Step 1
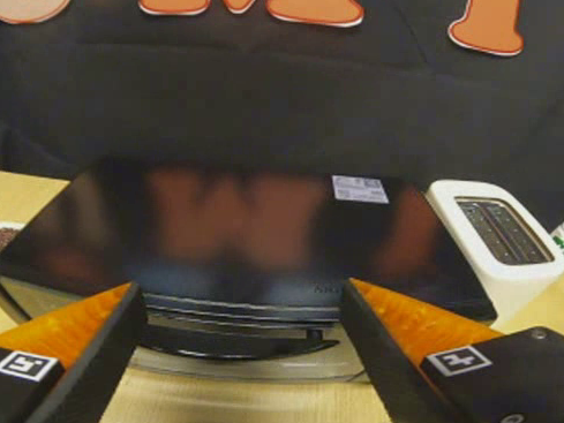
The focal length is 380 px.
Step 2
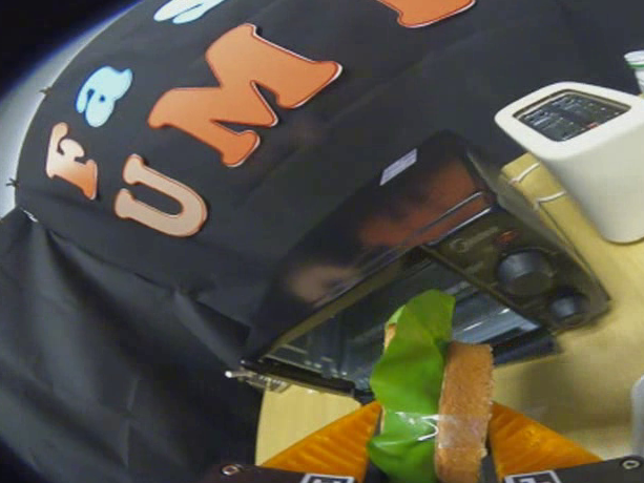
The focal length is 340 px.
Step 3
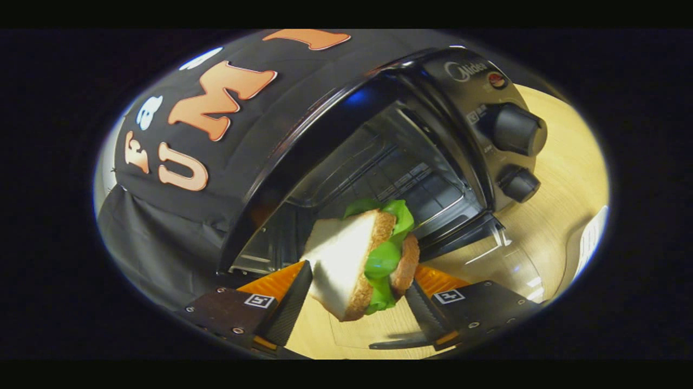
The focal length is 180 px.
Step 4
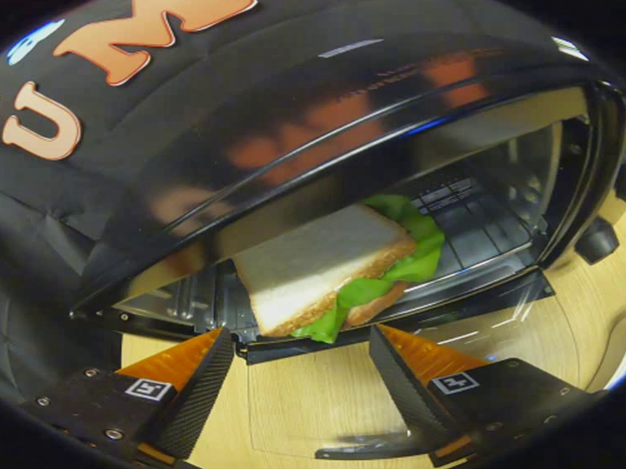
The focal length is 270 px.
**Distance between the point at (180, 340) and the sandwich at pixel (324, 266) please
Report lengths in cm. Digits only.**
15.9

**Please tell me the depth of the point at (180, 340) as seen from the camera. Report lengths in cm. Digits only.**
20.6

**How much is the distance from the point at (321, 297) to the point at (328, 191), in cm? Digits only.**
9.2

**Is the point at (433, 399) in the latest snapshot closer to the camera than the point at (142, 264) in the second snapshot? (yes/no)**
Yes.

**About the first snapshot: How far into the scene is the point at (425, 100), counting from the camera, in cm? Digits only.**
57.8

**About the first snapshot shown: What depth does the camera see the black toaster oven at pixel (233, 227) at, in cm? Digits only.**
31.4

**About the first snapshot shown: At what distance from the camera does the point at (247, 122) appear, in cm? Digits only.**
61.3

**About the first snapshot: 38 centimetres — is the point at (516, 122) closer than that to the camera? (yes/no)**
No.

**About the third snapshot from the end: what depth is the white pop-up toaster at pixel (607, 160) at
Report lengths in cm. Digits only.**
18.3

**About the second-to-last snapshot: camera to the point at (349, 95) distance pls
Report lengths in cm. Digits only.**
5.7

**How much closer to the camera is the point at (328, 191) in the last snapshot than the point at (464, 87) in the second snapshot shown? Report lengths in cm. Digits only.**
44.4

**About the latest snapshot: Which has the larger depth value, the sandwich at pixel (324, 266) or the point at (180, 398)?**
sandwich at pixel (324, 266)

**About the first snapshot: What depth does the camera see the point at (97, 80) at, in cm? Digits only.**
56.9

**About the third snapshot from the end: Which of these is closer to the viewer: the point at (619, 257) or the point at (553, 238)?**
point at (553, 238)

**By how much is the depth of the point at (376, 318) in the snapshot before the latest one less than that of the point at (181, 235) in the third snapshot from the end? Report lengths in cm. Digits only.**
73.6

